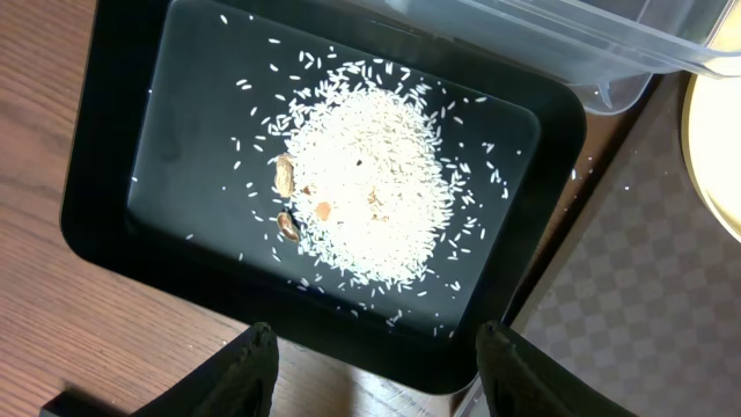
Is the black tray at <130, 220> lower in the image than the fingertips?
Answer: No
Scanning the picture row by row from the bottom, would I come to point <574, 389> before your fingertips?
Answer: Yes
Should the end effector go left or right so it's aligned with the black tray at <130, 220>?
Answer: Left
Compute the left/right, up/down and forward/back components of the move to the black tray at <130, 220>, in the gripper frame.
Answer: Left: 6.9 inches / down: 2.1 inches / forward: 6.6 inches
